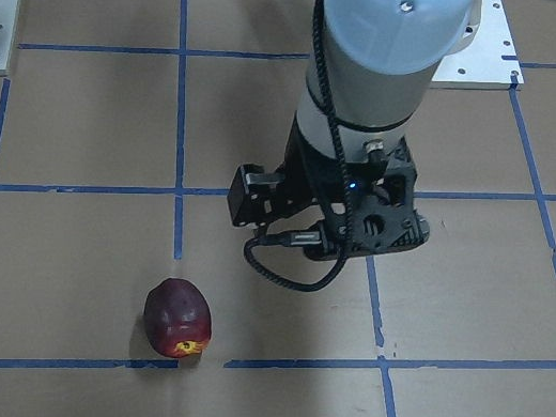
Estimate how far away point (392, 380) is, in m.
0.854
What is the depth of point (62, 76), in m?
1.052
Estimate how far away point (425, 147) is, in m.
1.030
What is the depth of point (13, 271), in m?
0.903
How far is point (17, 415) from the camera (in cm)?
82.1
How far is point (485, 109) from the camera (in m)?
1.066
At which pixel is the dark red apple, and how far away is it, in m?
(176, 313), 0.805 m
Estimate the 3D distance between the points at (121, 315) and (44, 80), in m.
0.386
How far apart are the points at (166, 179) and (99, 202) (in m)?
0.092
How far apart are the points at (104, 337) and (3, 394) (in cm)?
12.6
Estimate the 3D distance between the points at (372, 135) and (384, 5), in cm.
11.1
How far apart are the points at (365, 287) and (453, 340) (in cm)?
12.1
